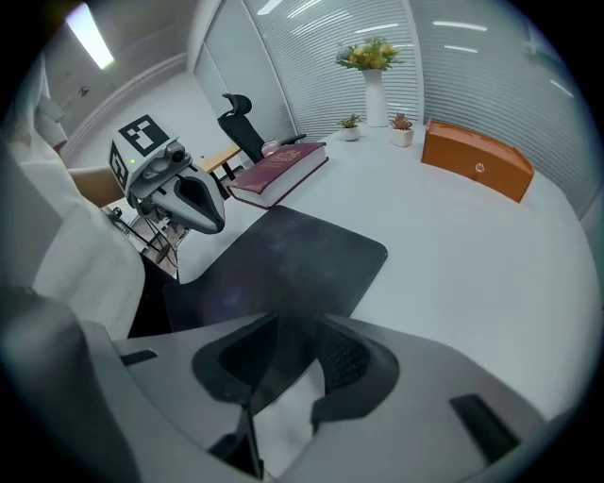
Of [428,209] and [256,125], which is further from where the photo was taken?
[256,125]

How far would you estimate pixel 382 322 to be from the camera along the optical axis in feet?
0.355

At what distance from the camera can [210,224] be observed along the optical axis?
174 millimetres

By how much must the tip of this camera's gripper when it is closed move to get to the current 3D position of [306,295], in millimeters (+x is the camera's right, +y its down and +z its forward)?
(15, 3, 38)

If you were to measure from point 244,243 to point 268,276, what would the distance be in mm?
83

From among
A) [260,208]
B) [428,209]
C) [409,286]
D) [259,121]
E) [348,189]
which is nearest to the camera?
[409,286]

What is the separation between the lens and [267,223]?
239mm

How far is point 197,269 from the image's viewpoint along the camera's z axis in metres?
0.226

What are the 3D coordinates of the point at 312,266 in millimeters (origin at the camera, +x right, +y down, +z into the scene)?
(16, 27, 164)

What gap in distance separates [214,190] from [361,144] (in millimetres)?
413

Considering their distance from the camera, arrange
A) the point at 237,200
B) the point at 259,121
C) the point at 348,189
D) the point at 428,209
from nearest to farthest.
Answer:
the point at 428,209
the point at 348,189
the point at 237,200
the point at 259,121

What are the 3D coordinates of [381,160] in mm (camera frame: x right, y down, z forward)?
(188, -187, 270)

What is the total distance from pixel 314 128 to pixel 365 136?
92.4 centimetres

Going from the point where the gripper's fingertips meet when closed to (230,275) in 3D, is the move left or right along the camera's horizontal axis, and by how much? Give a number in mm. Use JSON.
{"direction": "left", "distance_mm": 92}

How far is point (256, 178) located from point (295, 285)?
23.1cm

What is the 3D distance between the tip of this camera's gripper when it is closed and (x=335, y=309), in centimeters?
4.8

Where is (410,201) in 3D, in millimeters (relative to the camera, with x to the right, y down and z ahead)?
(169, -64, 180)

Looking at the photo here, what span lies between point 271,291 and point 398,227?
0.178 m

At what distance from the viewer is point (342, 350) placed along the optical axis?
2.89 inches

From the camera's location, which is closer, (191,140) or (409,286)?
(409,286)

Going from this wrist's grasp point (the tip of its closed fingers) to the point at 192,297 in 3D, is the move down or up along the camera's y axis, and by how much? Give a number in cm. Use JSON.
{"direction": "down", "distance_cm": 3.5}

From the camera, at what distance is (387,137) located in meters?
0.357

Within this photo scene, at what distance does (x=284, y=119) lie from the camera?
3.823 ft

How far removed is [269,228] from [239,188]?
13.0cm

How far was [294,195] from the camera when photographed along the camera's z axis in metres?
0.270

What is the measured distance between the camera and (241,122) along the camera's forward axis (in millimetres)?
808

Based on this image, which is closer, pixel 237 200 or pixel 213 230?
pixel 213 230
